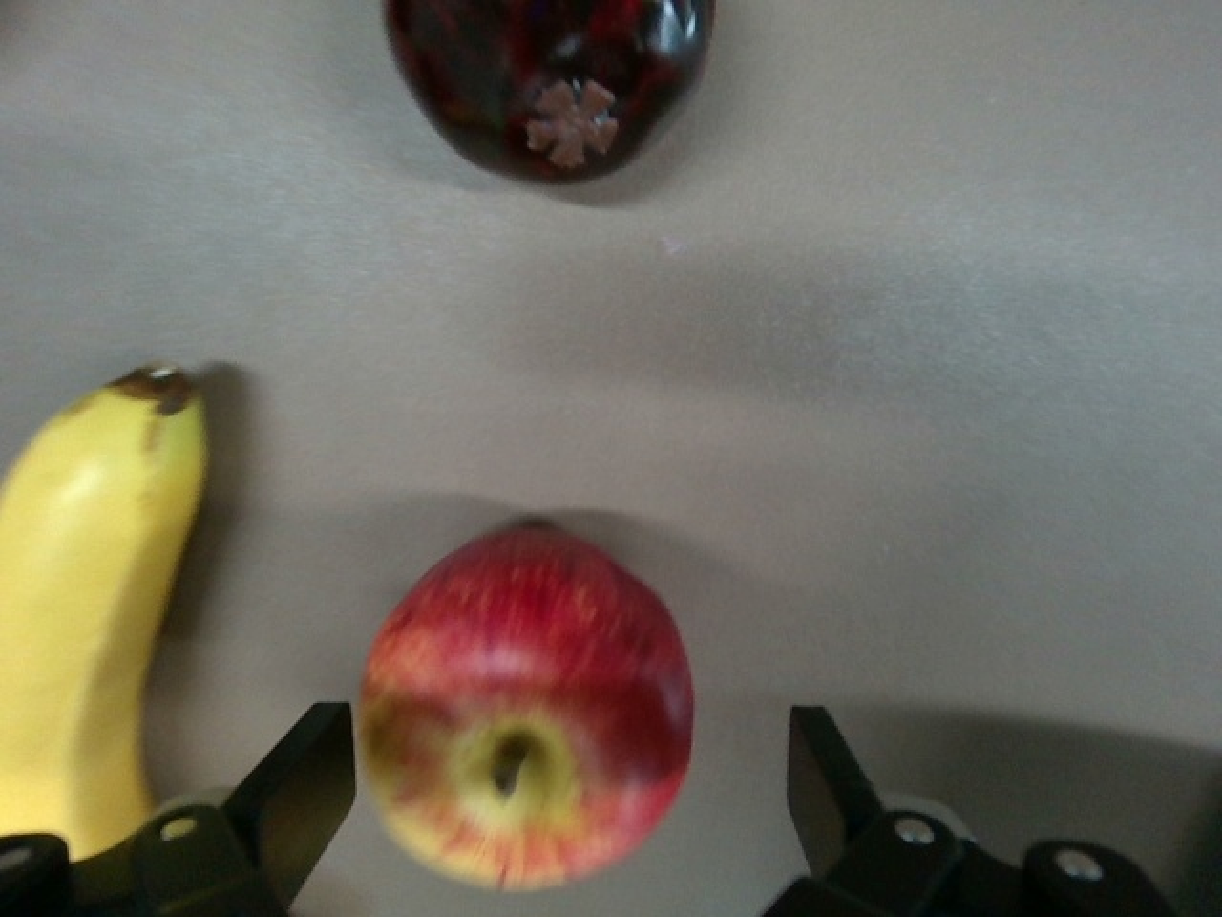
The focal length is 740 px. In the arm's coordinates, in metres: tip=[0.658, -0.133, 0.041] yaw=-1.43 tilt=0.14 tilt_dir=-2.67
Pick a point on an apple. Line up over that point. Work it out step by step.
Apple: pixel (524, 717)
Going straight down, the gripper lands at: (570, 746)
Gap right in the image ≈ -0.008 m
Gap up in the image ≈ 0.020 m
Image right, in the arm's axes = (cos(yaw), sin(yaw)) = (cos(-1.43), sin(-1.43)) = (0.140, -0.990)
Image up, in the arm's axes = (-sin(yaw), cos(yaw)) = (0.990, 0.140)
Move = gap right · image right + gap up · image up = -0.008 · (0.140, -0.990) + 0.020 · (0.990, 0.140) = (0.019, 0.011) m
New position = tip + move = (0.658, -0.133) + (0.019, 0.011) = (0.677, -0.122) m
Length of the move = √(0.019² + 0.011²) = 0.022 m
Lined up to begin with (within 0.02 m)? 0.022 ≥ 0.02, so no
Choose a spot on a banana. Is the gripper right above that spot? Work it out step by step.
Banana: pixel (100, 497)
Going straight down, the gripper lands at: (570, 746)
Gap right in the image ≈ -0.100 m
Gap up in the image ≈ 0.057 m
Image right, in the arm's axes = (cos(yaw), sin(yaw)) = (cos(-1.43), sin(-1.43)) = (0.140, -0.990)
Image up, in the arm's axes = (-sin(yaw), cos(yaw)) = (0.990, 0.140)
Move = gap right · image right + gap up · image up = -0.100 · (0.140, -0.990) + 0.057 · (0.990, 0.140) = (0.042, 0.107) m
New position = tip + move = (0.658, -0.133) + (0.042, 0.107) = (0.700, -0.026) m
Length of the move = √(0.042² + 0.107²) = 0.115 m
Lined up (within 0.02 m)? 0.115 ≥ 0.02, so no
